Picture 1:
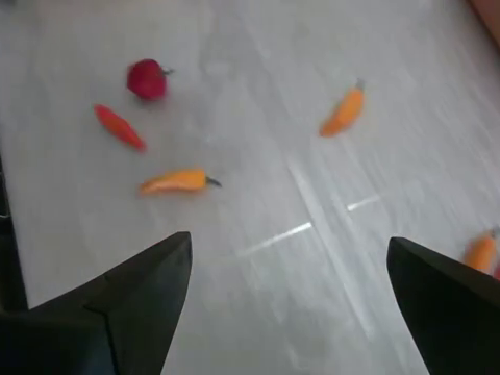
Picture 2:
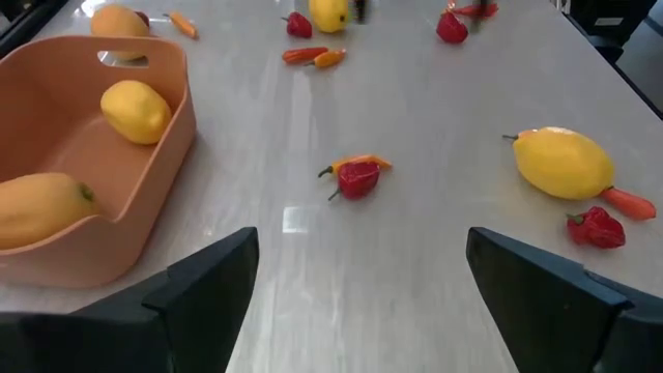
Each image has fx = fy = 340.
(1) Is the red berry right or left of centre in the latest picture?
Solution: right
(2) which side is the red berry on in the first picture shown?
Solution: left
